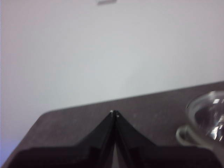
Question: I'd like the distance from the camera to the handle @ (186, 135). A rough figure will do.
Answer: about 33 cm

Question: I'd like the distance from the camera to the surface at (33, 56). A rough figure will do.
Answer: about 73 cm

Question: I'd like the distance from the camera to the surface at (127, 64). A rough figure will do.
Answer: about 77 cm

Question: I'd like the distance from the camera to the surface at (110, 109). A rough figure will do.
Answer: about 74 cm

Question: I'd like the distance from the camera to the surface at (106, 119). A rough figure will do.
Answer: about 11 cm

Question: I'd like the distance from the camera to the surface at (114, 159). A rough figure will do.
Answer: about 44 cm

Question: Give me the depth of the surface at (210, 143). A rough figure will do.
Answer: about 27 cm

